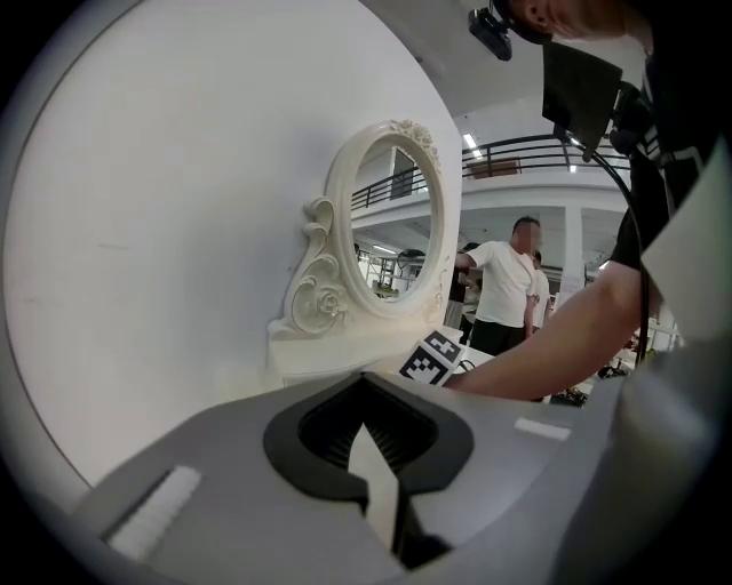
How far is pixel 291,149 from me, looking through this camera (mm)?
314 mm

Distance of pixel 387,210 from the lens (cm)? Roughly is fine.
370 cm

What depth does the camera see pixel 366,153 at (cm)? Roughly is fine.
41 cm

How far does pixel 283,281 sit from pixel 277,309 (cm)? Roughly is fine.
6 cm

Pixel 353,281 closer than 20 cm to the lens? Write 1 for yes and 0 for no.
0

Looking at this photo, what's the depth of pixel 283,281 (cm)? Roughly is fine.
37 cm

